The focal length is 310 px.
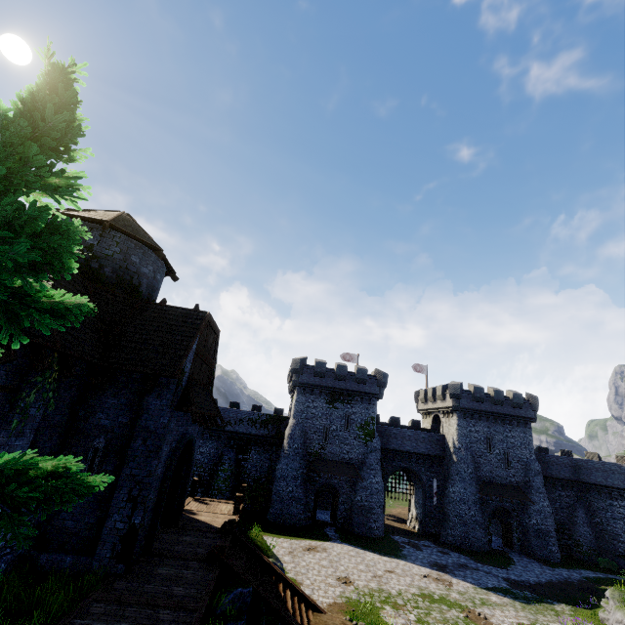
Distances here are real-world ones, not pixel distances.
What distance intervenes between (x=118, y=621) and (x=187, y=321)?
917cm

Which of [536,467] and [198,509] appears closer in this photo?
[198,509]

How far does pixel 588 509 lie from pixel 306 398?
35.7 m

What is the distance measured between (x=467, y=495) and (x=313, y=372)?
70.5 feet

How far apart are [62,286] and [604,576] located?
158ft

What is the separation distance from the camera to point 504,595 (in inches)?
853

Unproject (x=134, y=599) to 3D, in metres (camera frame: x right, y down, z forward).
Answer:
(-4.65, 7.47, 8.15)

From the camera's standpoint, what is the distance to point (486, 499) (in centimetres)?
3538

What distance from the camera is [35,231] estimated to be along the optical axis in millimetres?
3312

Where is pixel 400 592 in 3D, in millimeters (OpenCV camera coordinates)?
(5630, 17822, 19906)

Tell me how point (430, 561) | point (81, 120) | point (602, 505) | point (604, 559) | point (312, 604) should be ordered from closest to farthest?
point (81, 120), point (312, 604), point (430, 561), point (604, 559), point (602, 505)

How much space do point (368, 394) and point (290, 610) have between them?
2695 cm

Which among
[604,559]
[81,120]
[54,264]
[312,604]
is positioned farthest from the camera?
[604,559]

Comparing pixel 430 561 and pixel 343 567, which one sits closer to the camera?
pixel 343 567

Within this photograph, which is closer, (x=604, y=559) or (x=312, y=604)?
(x=312, y=604)

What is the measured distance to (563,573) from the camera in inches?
1148

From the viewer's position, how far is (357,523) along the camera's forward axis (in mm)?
32375

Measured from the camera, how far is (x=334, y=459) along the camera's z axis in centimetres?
3484

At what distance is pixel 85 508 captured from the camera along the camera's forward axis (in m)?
9.88

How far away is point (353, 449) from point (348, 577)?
1489 cm

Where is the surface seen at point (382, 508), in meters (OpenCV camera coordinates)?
(7.55, 21.17, 33.78)

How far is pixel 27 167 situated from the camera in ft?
11.7

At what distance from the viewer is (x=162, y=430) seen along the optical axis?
10695mm
